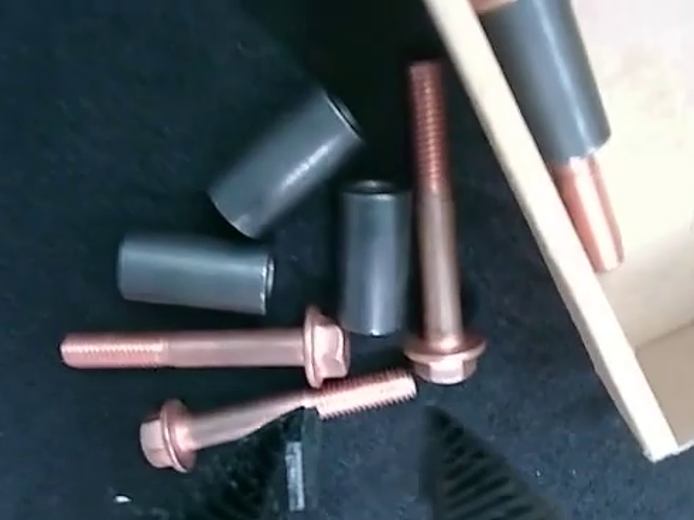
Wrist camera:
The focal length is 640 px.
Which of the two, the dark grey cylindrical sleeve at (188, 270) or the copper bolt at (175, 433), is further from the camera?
the copper bolt
